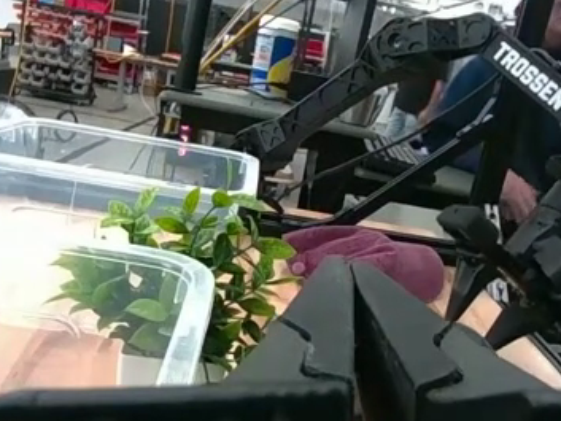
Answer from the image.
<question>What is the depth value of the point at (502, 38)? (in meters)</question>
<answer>It's 0.547 m away.</answer>
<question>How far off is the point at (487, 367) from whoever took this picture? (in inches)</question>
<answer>Close to 2.4 in.</answer>
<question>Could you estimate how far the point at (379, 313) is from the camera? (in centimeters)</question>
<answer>8.0 cm from the camera.</answer>
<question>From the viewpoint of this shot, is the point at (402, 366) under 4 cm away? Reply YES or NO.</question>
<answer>NO</answer>
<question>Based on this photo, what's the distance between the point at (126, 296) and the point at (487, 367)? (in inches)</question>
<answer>Best guess: 9.7 in.</answer>
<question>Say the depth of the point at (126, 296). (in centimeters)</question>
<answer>Its depth is about 28.3 cm.</answer>
